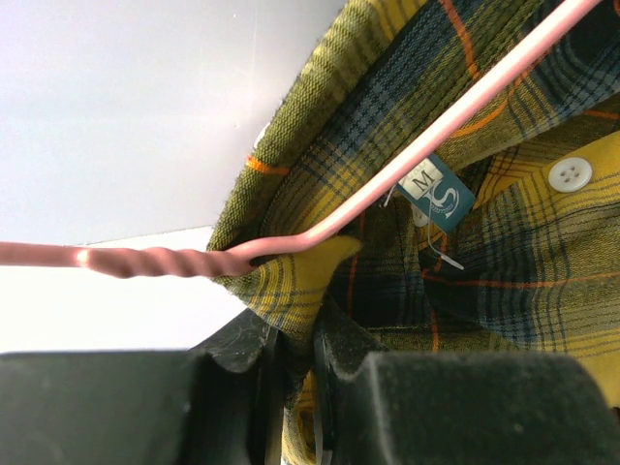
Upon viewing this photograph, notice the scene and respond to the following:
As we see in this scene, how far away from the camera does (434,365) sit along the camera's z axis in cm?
3.3

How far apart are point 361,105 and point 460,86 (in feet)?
0.072

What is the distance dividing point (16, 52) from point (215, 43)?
21.7 centimetres

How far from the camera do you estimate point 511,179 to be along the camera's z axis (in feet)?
0.533

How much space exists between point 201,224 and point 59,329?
262 millimetres

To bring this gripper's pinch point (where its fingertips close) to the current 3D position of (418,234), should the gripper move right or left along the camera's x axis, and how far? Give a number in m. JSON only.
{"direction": "right", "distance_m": 0.054}

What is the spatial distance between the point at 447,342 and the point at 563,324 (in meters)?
0.041

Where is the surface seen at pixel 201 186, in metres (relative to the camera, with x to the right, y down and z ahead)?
(-0.162, -0.077, 0.605)

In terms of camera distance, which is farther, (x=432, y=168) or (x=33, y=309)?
(x=33, y=309)

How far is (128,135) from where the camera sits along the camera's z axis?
51.1cm

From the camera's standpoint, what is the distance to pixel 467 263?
0.163 meters

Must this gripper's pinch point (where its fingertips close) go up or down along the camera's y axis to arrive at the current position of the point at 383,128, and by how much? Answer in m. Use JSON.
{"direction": "up", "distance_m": 0.042}

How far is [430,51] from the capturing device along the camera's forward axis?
79 mm

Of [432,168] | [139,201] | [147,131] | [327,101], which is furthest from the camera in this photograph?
[139,201]

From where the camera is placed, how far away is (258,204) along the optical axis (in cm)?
8.7

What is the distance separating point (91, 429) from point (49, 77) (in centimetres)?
53.1

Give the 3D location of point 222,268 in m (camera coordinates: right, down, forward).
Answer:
(-0.017, 0.007, 0.081)

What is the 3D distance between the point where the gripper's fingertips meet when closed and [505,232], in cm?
8.7

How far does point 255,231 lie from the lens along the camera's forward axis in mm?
91

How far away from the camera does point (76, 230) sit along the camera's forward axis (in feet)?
1.864

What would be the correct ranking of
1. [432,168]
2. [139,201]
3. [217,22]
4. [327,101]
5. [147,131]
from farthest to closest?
[139,201], [147,131], [217,22], [432,168], [327,101]

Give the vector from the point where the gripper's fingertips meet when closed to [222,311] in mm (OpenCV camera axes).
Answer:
(-110, 87, 380)

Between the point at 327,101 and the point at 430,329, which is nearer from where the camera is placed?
the point at 327,101

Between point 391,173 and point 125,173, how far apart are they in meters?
0.545

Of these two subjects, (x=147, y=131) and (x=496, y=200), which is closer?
(x=496, y=200)

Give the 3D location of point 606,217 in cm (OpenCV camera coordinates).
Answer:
(11.3, -0.7, 14.0)

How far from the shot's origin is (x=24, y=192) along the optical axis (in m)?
0.508
